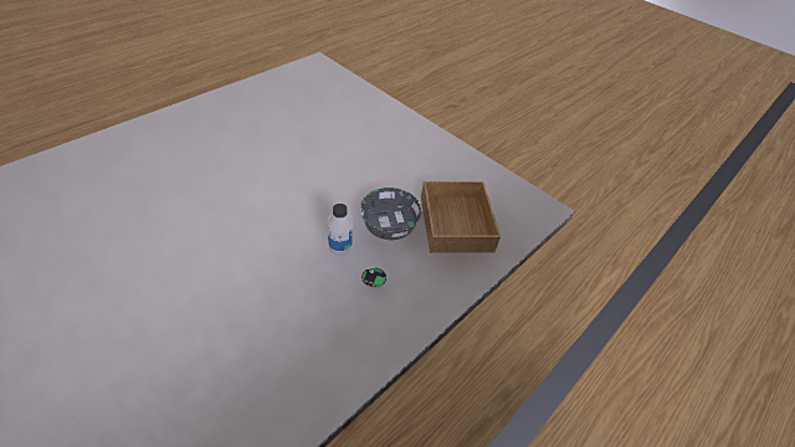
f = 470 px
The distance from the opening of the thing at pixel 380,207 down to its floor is 3.9 centimetres.
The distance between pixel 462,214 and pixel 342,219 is 32.6 centimetres.
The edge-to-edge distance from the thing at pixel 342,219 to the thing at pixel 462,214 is 17.3 centimetres.
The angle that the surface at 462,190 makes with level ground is 89°.
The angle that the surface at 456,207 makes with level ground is 0°.
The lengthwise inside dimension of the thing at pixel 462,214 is 17.2 centimetres.
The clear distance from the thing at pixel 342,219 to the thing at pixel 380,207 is 4.2 centimetres.
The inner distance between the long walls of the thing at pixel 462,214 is 14.2 centimetres.
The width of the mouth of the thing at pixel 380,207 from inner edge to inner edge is 14.0 centimetres.
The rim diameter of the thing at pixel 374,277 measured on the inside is 4.8 centimetres.
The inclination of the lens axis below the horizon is 47°.
